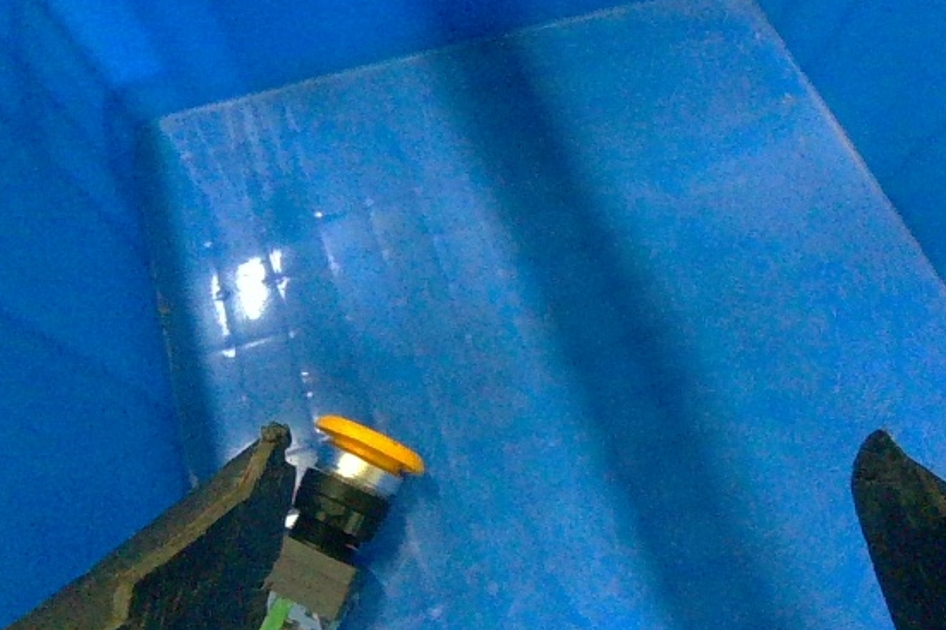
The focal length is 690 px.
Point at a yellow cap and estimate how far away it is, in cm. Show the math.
Location: (357, 440)
Edges: (318, 421), (424, 471)
Size in the image = sqrt((424 - 318)^2 + (471 - 421)^2) = 117 px
Actual size: about 3.7 cm
Depth = focal length * actual size / size in the image = 690 * 3.7 / 117 = 21.8 cm
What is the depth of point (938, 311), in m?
0.28
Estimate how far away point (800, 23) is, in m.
0.32
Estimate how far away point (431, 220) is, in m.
0.29
